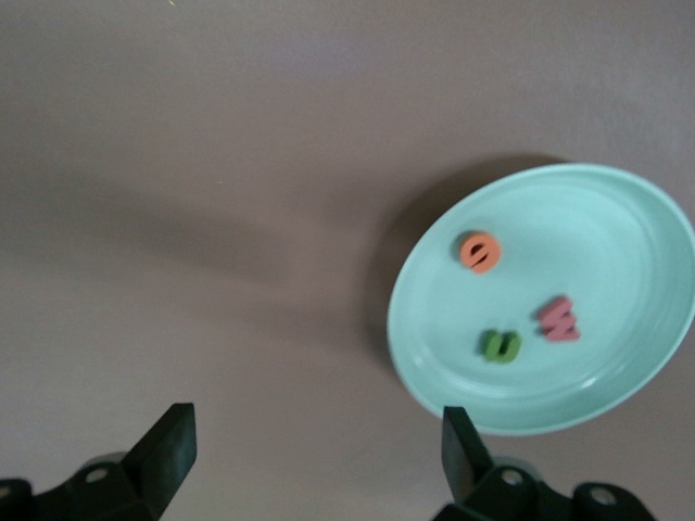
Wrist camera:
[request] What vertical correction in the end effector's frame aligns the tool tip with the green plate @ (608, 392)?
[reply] 5.0 centimetres down.
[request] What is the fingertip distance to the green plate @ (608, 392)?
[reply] About 24.2 centimetres.
